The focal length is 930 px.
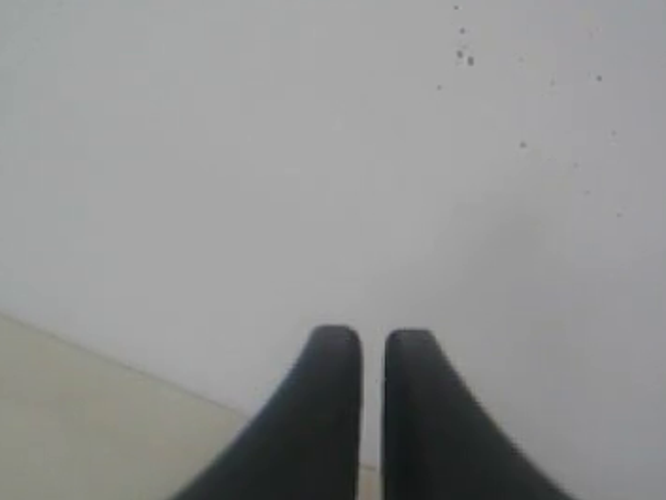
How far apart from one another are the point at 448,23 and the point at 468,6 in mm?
16

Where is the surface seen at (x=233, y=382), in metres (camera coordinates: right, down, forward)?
(-0.063, 0.084, 0.606)

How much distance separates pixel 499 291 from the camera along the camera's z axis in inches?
23.19

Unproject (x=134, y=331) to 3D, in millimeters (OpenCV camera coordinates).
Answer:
(-124, 50, 597)

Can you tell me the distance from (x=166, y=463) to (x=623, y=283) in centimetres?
29.8

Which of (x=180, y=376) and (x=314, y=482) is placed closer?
(x=314, y=482)

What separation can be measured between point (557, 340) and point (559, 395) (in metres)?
0.038

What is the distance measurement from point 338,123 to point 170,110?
3.95 inches

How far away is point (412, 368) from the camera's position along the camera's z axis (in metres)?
0.103

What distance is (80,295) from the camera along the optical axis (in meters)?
0.591

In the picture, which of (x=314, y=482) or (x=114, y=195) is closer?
(x=314, y=482)

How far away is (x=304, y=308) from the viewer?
0.592m

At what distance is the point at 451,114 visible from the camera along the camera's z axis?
1.829ft

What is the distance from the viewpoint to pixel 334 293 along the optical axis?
0.589 meters

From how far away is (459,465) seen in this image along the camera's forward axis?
0.271 ft

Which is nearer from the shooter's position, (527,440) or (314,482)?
(314,482)

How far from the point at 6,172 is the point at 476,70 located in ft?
0.947

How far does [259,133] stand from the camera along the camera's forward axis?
0.561 m

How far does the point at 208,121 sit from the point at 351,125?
0.283 feet

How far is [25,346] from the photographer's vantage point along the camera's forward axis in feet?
1.924

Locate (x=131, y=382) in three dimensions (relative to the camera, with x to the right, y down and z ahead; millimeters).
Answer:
(-125, 82, 599)
